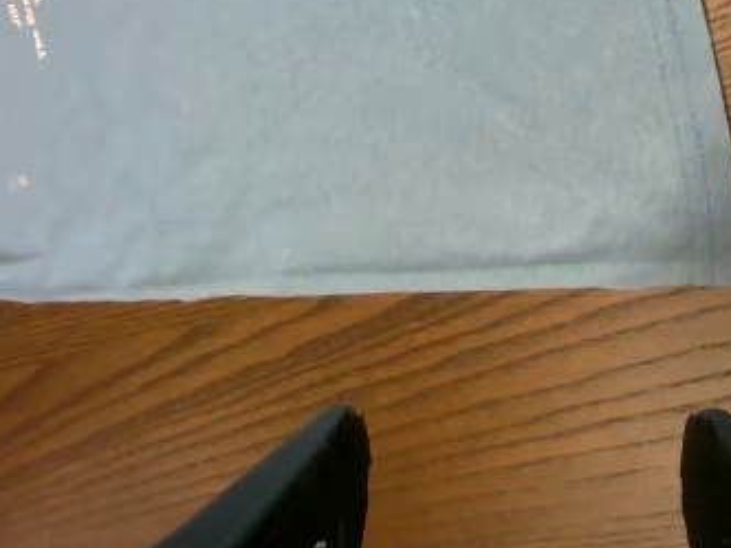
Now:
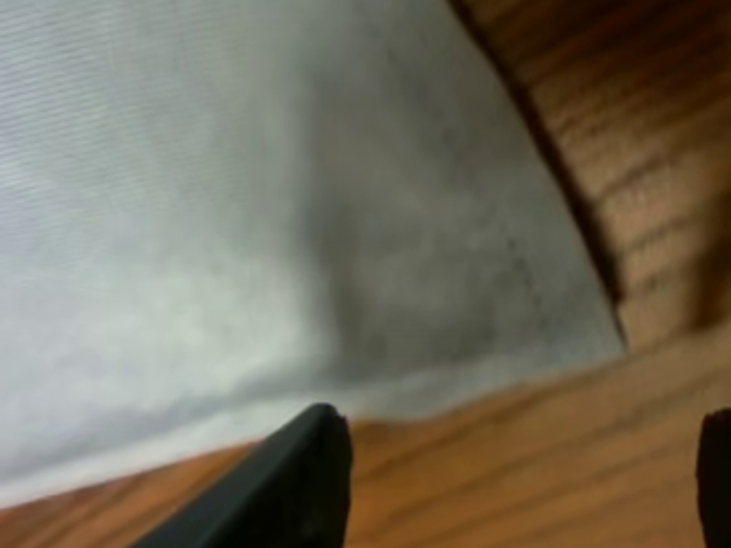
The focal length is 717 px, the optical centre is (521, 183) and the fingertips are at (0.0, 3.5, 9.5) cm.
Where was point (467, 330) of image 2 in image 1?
[674, 247]
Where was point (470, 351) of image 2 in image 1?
[671, 257]
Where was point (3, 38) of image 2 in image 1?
[536, 63]
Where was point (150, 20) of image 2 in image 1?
[600, 75]
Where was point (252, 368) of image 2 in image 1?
[552, 245]
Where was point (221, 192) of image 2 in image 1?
[590, 152]
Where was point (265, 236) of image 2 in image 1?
[597, 178]
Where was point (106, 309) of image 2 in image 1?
[500, 193]
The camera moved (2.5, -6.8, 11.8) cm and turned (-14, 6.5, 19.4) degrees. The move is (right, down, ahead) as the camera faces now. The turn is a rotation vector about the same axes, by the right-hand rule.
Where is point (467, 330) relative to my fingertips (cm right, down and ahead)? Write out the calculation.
Same point in image 1: (674, 247)
Lens distortion: small
With the camera's turn undone = (674, 247) rotated by (14, -6.5, -19.4) degrees = (576, 33)
Disparity in y = 33 - 330 = -297 px
Pixels from centre = 33 - 183 = -150 px
Depth = (focal length × move down - pixels from centre × move ahead) / disparity = (717 × (-6.8) - (-150) × 11.8) / (-297) = (-4875.6 - (-1770)) / (-297) = -3105.6 / (-297) = 10.5 cm
Right of the camera = (x - centre x) × depth / focal length = (467 - 521) × 10.5 / 717 = -0.8 cm
Down from the camera = (y - centre y) × depth / focal length = (330 - 183) × 10.5 / 717 = 2.2 cm
From the fingertips = (right, down, depth) - fingertips = (-0.8, 2.2, 10.5) - (0.0, 3.5, 9.5) = (-0.8, -1.3, 1.0) cm
Between the fingers? maybe
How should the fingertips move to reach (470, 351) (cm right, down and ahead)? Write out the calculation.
Same point in image 1: (671, 257)
Lens distortion: small
With the camera's turn undone = (671, 257) rotated by (14, -6.5, -19.4) degrees = (577, 44)
Disparity in y = 44 - 351 = -307 px
Pixels from centre = 44 - 183 = -139 px
Depth = (focal length × move down - pixels from centre × move ahead) / disparity = (717 × (-6.8) - (-139) × 11.8) / (-307) = (-4875.6 - (-1640.2)) / (-307) = -3235.4 / (-307) = 10.5 cm
Right of the camera = (x - centre x) × depth / focal length = (470 - 521) × 10.5 / 717 = -0.7 cm
Down from the camera = (y - centre y) × depth / focal length = (351 - 183) × 10.5 / 717 = 2.5 cm
From the fingertips = (right, down, depth) - fingertips = (-0.7, 2.5, 10.5) - (0.0, 3.5, 9.5) = (-0.7, -1.0, 1.0) cm
Between the fingers? maybe
